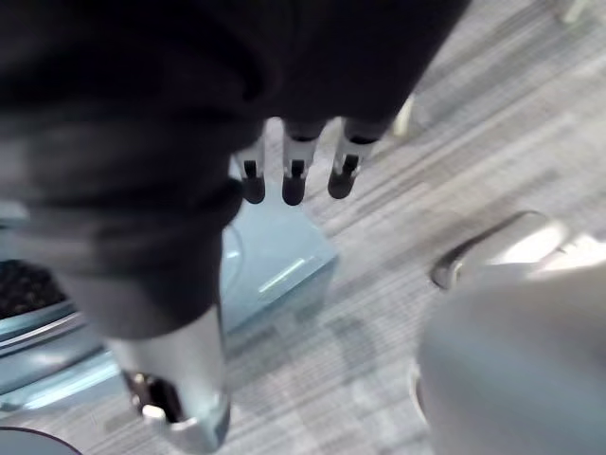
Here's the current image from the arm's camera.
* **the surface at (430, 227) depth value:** 0.53 m
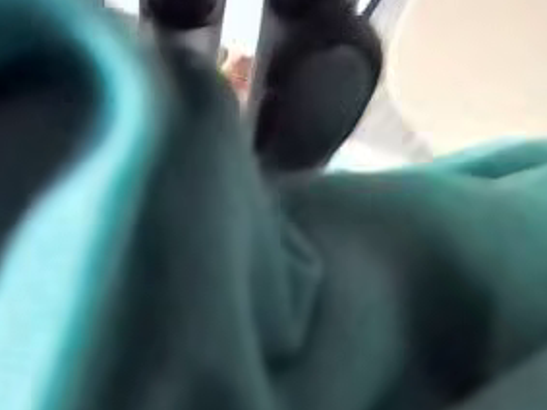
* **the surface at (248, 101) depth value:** 0.11 m
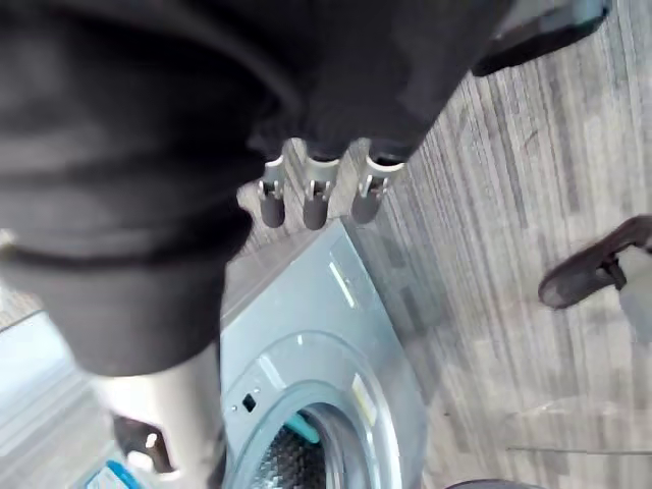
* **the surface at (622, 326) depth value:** 0.55 m
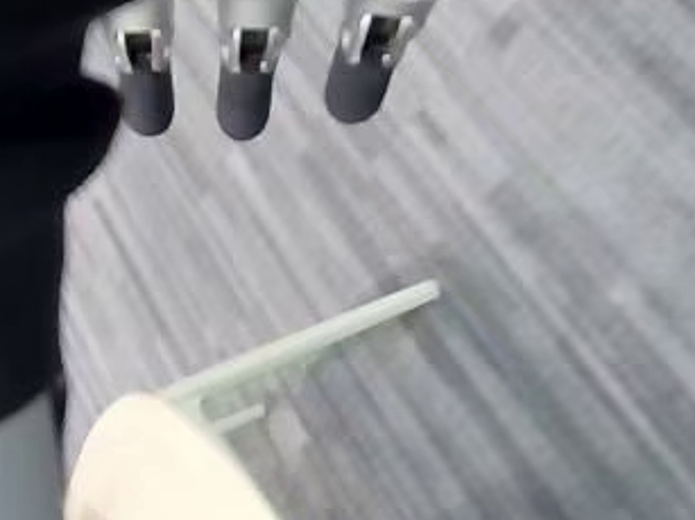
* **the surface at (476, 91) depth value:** 0.76 m
